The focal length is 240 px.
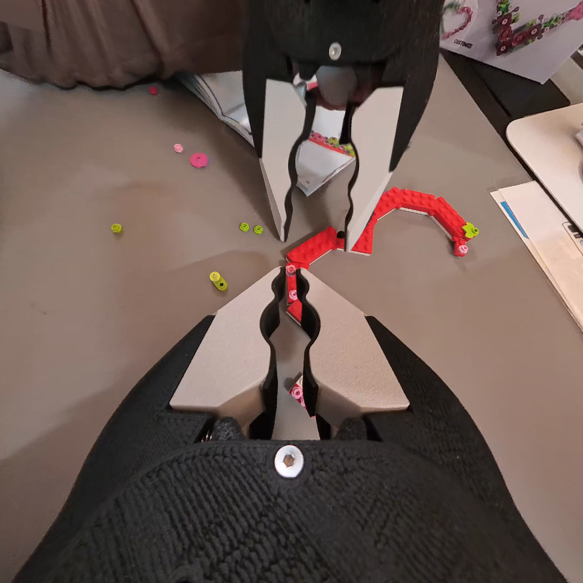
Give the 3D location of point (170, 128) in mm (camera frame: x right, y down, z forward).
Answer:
(-118, -158, 237)

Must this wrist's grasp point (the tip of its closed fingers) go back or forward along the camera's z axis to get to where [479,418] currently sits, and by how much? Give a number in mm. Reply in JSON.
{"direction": "forward", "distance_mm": 27}

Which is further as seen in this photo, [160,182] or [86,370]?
[160,182]

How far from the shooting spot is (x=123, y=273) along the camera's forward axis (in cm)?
19.0

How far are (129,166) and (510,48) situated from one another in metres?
0.450

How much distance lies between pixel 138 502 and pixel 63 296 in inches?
7.79

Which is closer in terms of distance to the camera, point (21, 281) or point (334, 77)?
point (334, 77)

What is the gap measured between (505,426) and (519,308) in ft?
0.320

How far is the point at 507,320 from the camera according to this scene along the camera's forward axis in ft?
0.677

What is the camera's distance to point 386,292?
0.205 meters

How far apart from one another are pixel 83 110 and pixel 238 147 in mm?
151

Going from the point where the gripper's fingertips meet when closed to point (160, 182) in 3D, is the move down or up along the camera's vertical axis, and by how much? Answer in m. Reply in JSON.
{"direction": "up", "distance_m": 0.083}

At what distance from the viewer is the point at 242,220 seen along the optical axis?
0.700ft

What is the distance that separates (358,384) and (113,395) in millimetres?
173

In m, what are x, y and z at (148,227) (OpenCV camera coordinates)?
(-0.119, -0.053, 0.204)

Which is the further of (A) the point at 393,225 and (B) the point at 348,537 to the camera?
(A) the point at 393,225

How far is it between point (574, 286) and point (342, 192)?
0.227 meters

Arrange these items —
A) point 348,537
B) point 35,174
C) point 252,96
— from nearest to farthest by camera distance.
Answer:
point 348,537 → point 252,96 → point 35,174

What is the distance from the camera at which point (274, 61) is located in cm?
13.0

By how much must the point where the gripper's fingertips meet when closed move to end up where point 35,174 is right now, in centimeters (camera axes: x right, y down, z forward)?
(-21.8, -8.6, 5.5)

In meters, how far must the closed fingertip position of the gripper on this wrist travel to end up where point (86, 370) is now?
0.156

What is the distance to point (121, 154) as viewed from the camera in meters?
0.223

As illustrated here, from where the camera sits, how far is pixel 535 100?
0.300 metres

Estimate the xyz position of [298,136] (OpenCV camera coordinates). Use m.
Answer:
(0.004, -0.093, 0.147)

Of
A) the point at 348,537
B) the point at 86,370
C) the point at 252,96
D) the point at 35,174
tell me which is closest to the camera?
the point at 348,537

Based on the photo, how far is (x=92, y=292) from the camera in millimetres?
183

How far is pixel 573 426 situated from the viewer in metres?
0.184
